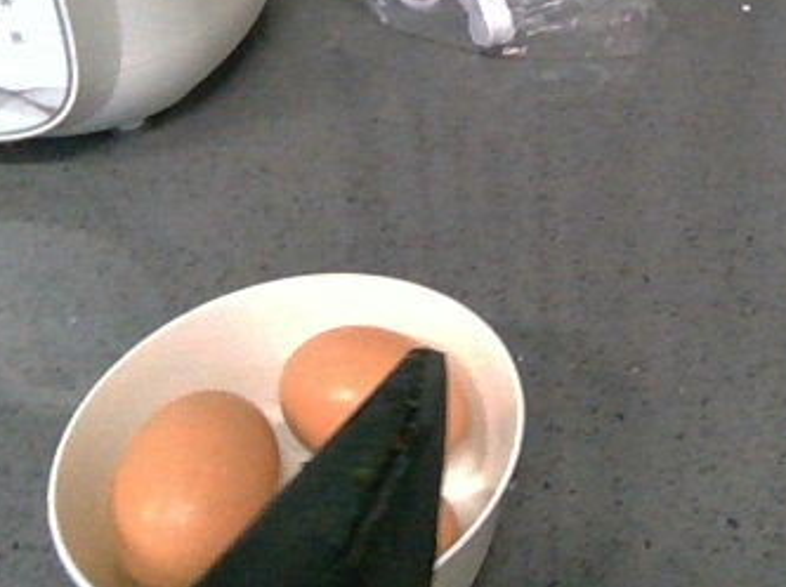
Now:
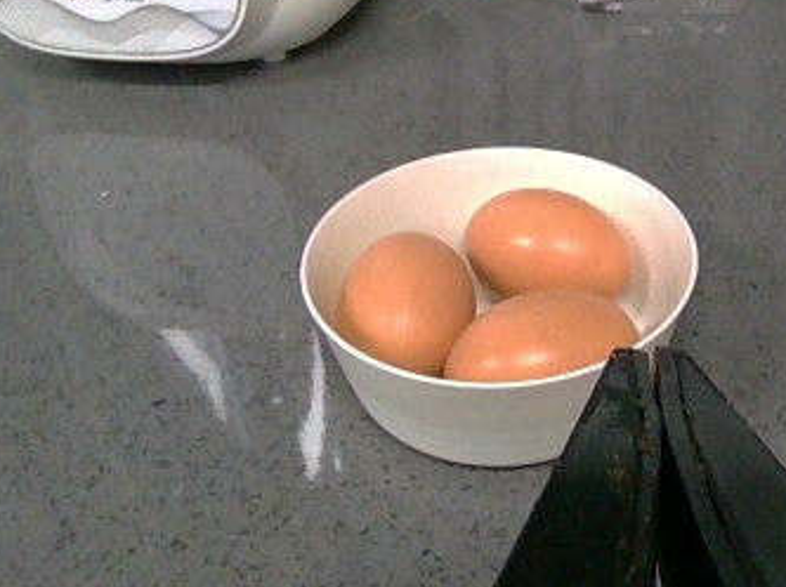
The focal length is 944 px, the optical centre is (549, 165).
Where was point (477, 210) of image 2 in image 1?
[293, 355]
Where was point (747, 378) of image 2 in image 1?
[597, 548]
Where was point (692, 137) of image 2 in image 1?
[578, 216]
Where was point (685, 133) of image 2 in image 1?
[570, 211]
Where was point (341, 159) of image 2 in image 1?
[182, 256]
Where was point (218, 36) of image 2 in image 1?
[50, 115]
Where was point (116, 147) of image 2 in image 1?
out of view
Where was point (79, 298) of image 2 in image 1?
out of view
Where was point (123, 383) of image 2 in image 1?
out of view
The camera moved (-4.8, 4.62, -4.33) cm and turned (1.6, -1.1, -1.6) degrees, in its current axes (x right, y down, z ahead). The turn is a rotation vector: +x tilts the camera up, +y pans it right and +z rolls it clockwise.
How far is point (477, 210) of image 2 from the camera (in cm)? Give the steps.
Match in image 1: (293, 355)
Lens distortion: small
With the camera's turn undone = (293, 355) rotated by (-1.6, 1.1, 1.6) degrees = (305, 375)
Shift in x = 305 - 477 = -172 px
Pixels from centre = 305 - 549 = -244 px
Depth = (focal length * move right - pixels from centre * move ahead) / shift = (944 * (-4.8) - (-244) * (-4.33)) / (-172) = (-4531.2 - 1056.52) / (-172) = -5587.72 / (-172) = 32.5 cm
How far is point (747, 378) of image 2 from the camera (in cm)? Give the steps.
Match in image 1: (597, 548)
Lens distortion: small
With the camera's turn undone = (597, 548) rotated by (-1.6, 1.1, 1.6) degrees = (605, 581)
Shift in y = 581 - 378 = 203 px
Pixels from centre = 581 - 165 = 416 px
Depth = (focal length * move down - pixels from centre * move ahead) / shift = (944 * 4.62 - 416 * (-4.33)) / 203 = (4361.28 - (-1801.28)) / 203 = 6162.56 / 203 = 30.4 cm
